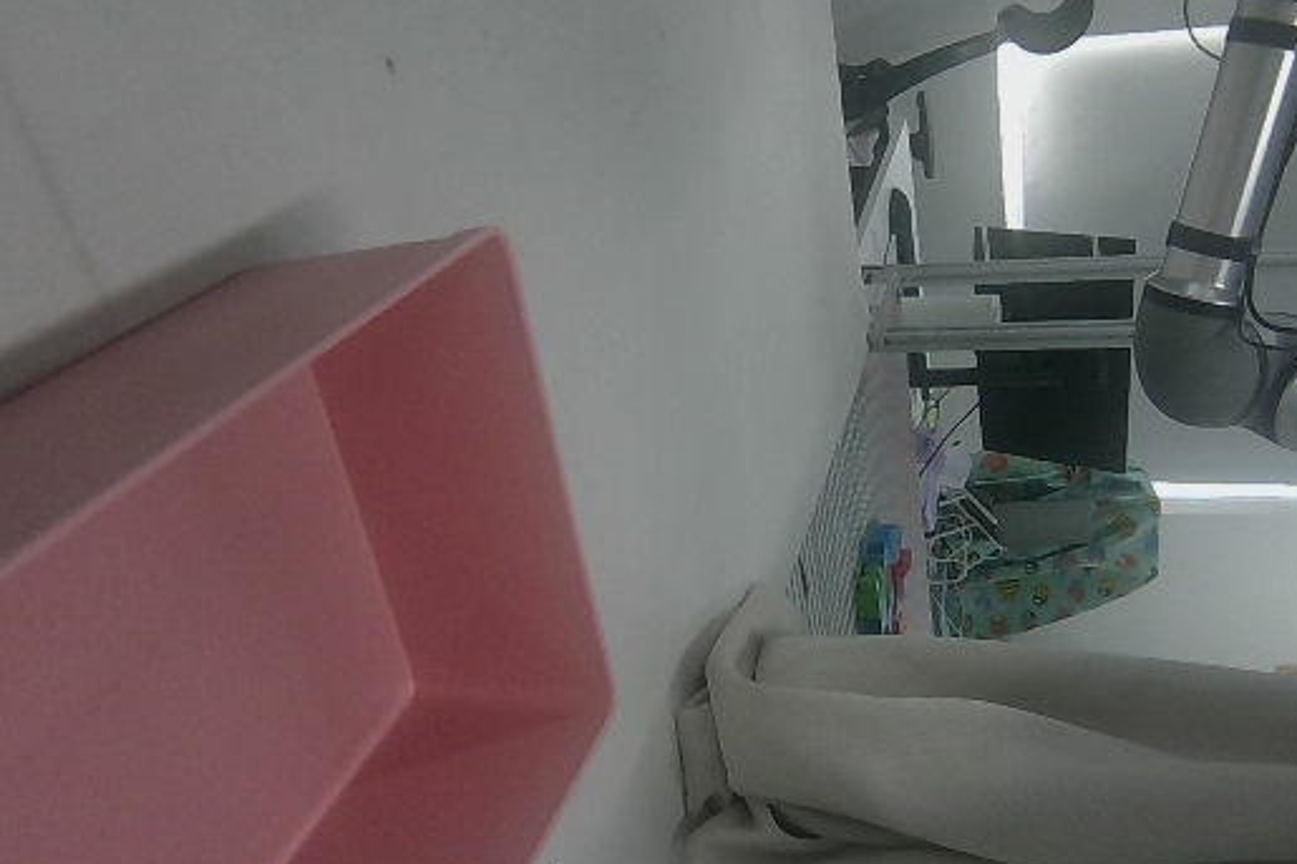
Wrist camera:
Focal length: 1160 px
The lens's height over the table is 31.9 cm.
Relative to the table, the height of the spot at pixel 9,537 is 9.1 cm.
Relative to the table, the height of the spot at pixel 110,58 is 0.0 cm.
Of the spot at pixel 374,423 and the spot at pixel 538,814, the spot at pixel 374,423 is lower.
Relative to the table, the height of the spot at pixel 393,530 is 1.7 cm.
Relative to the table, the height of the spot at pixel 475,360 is 8.0 cm.
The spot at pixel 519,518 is 8.1 cm above the table.
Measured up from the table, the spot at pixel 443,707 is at 2.1 cm.
